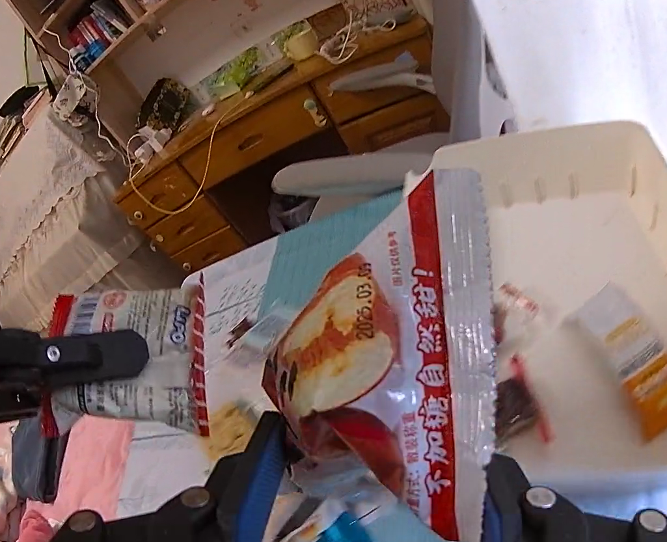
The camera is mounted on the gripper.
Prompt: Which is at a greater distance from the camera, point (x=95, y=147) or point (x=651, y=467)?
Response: Point (x=95, y=147), by depth.

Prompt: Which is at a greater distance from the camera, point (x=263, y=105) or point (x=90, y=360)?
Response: Point (x=263, y=105), by depth.

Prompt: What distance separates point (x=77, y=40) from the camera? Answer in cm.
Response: The camera is 116.2 centimeters from point (x=77, y=40).

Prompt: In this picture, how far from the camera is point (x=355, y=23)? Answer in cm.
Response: About 109.9 centimeters from the camera.

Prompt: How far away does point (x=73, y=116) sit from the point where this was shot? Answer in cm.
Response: It's about 121.0 centimeters away.

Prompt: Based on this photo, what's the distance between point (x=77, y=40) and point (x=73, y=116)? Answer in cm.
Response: My estimate is 35.0 centimeters.

